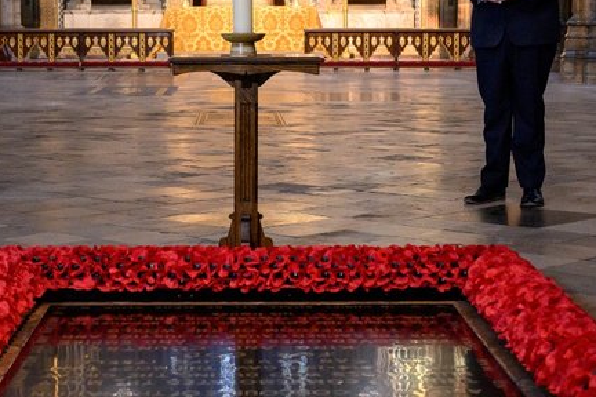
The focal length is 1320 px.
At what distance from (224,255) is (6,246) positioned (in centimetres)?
111

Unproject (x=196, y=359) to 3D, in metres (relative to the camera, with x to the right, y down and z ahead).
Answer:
(-0.30, 0.48, 3.97)

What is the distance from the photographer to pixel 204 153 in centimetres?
987

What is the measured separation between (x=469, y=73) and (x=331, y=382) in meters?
19.8

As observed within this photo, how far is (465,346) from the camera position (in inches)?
163

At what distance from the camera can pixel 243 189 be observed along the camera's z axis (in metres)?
5.34

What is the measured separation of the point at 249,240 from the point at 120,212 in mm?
1646

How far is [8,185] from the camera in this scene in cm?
810

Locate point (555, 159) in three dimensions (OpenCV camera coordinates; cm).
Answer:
(184, -28, 952)

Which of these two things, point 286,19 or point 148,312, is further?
point 286,19

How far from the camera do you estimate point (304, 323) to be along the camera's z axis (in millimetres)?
4456

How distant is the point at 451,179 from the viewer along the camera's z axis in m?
8.37

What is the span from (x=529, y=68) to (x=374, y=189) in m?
1.32

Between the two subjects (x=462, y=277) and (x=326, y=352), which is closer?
(x=326, y=352)

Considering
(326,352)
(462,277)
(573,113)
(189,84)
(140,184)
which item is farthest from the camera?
(189,84)

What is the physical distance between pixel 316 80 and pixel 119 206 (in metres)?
14.0

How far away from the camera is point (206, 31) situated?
80.6 ft

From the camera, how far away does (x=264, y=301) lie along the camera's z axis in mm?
4729

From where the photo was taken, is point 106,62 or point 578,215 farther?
point 106,62

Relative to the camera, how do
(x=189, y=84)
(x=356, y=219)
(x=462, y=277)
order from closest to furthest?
(x=462, y=277)
(x=356, y=219)
(x=189, y=84)

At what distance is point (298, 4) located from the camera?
28.2 m

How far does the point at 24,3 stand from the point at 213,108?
16.5m

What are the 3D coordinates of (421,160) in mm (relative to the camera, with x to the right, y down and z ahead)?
(879, -271, 9455)
